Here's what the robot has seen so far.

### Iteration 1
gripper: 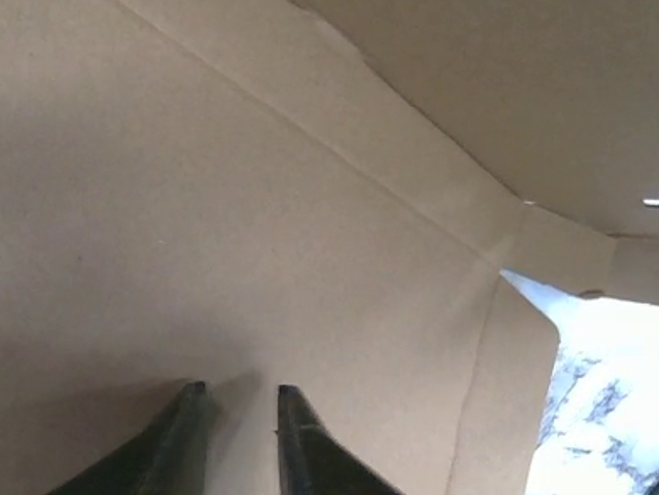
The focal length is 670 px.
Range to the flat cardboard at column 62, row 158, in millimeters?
Roughly 132 mm.

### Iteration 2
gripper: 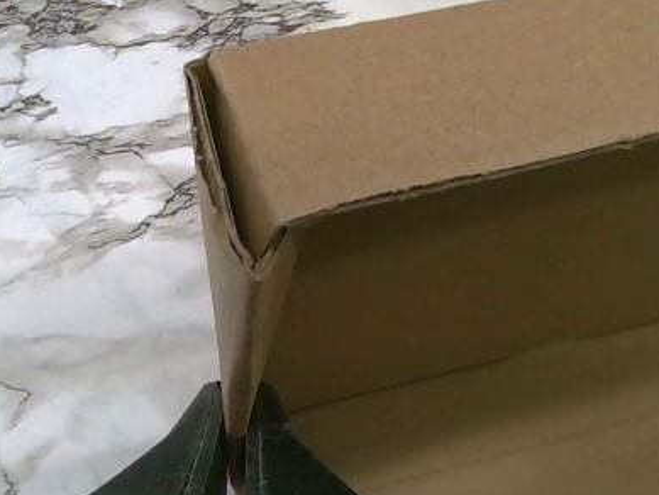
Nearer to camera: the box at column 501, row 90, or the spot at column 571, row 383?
Closer: the box at column 501, row 90

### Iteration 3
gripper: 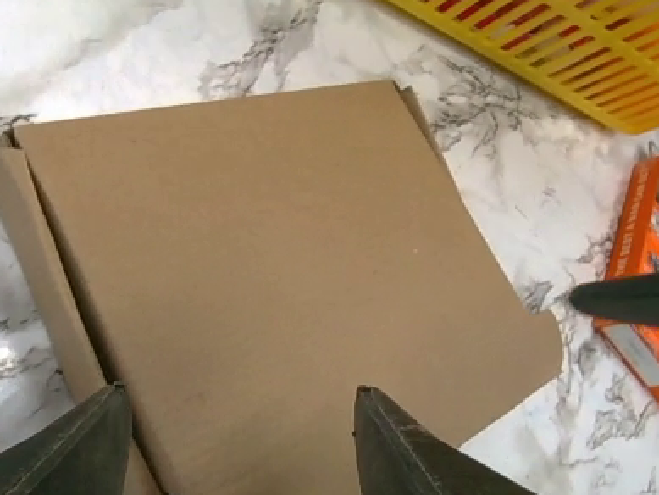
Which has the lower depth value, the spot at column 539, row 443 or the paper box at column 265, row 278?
The paper box at column 265, row 278, by the look of it.
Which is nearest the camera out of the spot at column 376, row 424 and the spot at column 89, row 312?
The closer one is the spot at column 376, row 424.
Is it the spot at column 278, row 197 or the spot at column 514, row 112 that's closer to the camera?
The spot at column 278, row 197 is nearer the lens.
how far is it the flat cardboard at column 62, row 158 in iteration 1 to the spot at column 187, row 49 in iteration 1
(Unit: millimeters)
Just about 40 mm.
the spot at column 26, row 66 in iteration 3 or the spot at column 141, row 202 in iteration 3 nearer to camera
The spot at column 141, row 202 in iteration 3 is in front.
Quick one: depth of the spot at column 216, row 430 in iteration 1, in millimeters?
It's 155 mm away.
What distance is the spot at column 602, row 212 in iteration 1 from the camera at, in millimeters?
236 mm or so.
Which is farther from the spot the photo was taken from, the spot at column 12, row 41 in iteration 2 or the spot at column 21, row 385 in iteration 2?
Probably the spot at column 12, row 41 in iteration 2.
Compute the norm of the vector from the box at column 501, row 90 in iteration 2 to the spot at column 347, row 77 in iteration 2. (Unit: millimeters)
My estimate is 24 mm.
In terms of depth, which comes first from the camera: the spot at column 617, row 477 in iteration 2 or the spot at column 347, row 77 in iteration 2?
Closer: the spot at column 347, row 77 in iteration 2
